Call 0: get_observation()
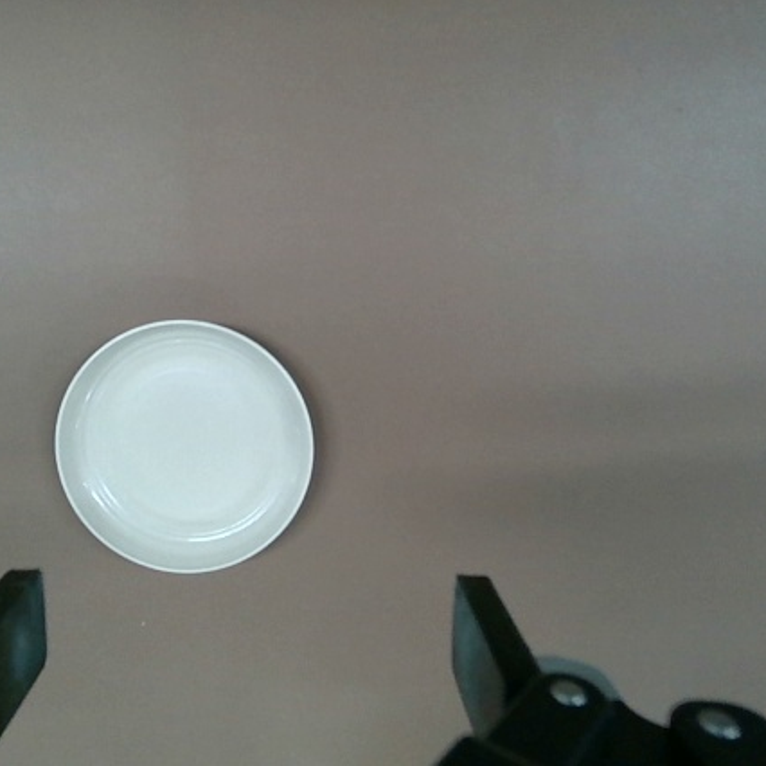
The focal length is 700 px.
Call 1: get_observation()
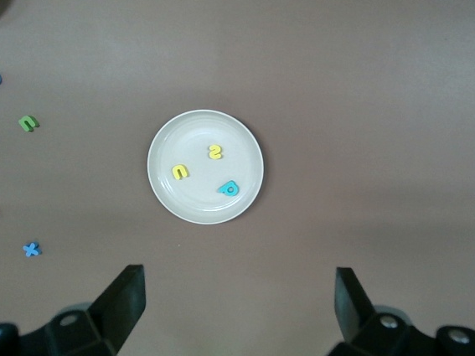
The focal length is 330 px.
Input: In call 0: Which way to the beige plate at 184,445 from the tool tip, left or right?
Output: left
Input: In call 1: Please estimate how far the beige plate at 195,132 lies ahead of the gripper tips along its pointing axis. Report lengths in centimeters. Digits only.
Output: 40.6
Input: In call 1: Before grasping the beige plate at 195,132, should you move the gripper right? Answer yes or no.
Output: No.
